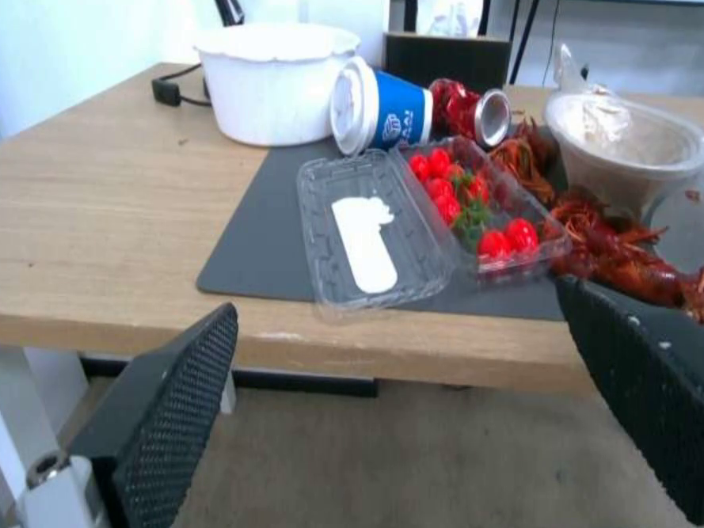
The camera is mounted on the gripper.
> What's the distance to the spot at (528, 507) from the camera position?
A. 952 millimetres B. 503 millimetres C. 1800 millimetres
A.
> What's the distance to the spot at (106, 233) from the camera position?
A. 141 millimetres B. 345 millimetres C. 540 millimetres D. 221 millimetres
B.
> What's the distance to the spot at (239, 399) from the camera position?
A. 2098 millimetres B. 1162 millimetres
B.
